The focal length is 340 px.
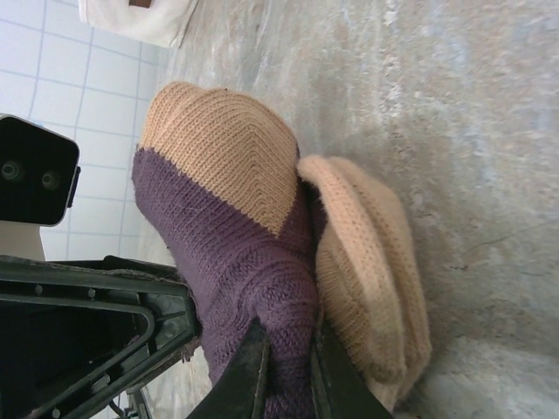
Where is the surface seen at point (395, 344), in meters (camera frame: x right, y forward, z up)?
(0.026, 0.078, -0.031)

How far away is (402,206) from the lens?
3.68 inches

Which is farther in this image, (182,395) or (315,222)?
(182,395)

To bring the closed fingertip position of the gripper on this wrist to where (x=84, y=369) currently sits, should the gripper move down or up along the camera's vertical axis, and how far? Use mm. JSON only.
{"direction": "down", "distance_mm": 26}

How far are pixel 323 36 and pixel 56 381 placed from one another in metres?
0.163

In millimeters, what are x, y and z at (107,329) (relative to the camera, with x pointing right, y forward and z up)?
(-72, 140, -49)

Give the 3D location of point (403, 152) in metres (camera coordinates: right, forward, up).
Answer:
(0.034, 0.096, 0.016)

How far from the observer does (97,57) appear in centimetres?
67.4

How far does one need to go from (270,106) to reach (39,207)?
11.8cm

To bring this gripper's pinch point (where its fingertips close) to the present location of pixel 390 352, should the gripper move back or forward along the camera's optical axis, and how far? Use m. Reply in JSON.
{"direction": "back", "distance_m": 0.017}

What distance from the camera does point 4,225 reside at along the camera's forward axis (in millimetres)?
141

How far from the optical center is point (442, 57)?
0.285 feet

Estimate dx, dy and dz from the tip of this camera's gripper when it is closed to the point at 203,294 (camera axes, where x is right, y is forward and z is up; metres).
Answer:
(-0.025, 0.001, 0.011)

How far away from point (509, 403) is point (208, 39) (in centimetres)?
32.7

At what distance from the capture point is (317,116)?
13.6 cm

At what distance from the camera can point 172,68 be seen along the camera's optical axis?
46.9cm

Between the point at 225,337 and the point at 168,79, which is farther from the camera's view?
the point at 168,79

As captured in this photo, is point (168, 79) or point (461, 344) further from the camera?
point (168, 79)

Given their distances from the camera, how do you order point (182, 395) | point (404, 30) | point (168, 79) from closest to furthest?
point (404, 30), point (182, 395), point (168, 79)

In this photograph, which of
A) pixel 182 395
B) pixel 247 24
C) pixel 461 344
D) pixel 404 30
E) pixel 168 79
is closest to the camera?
pixel 461 344

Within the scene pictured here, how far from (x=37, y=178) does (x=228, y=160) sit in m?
0.110

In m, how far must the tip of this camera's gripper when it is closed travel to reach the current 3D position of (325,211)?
0.036

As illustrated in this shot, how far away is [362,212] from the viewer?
8.5cm

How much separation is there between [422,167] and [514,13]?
0.038 m

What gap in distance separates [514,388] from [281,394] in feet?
0.157

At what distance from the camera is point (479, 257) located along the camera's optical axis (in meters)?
0.074

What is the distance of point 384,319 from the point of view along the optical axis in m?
0.078
